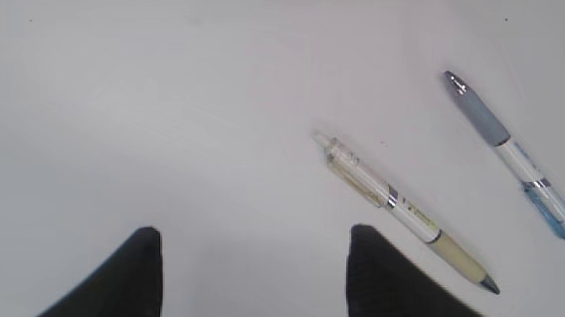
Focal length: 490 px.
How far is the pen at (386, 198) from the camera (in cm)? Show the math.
True span ≈ 14.6 cm
Edges: (313, 136), (497, 293)
Span in the image = sqrt((497 - 313)^2 + (293 - 136)^2) = 242 px
Depth = focal length * true span / span in the image = 490 * 14.6 / 242 = 29.6 cm
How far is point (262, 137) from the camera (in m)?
0.287
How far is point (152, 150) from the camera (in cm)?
27.6
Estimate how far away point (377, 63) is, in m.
0.301
